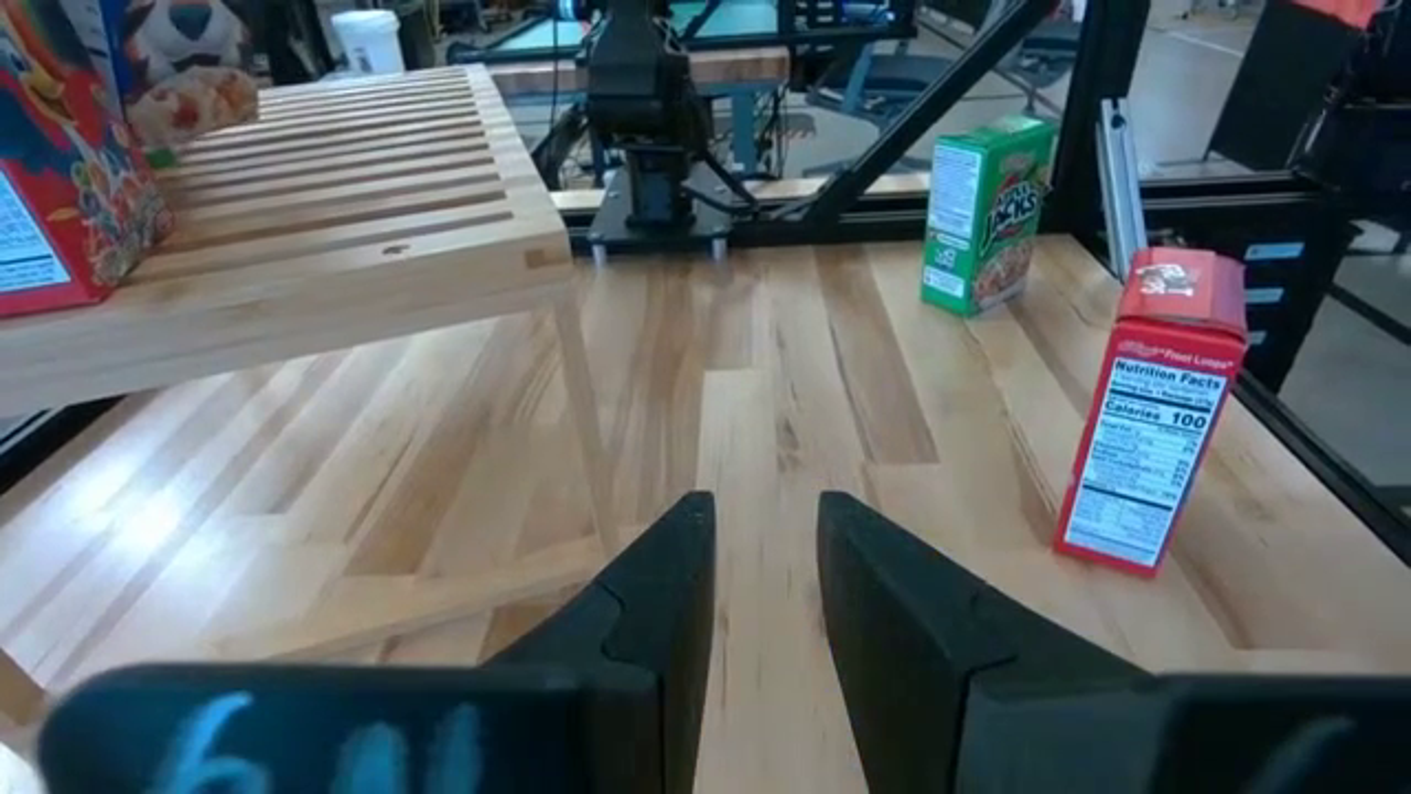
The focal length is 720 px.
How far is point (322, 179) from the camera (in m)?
0.309
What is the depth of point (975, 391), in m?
0.432
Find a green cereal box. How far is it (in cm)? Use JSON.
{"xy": [993, 162], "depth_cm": 44.9}
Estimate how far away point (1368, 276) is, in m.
2.195
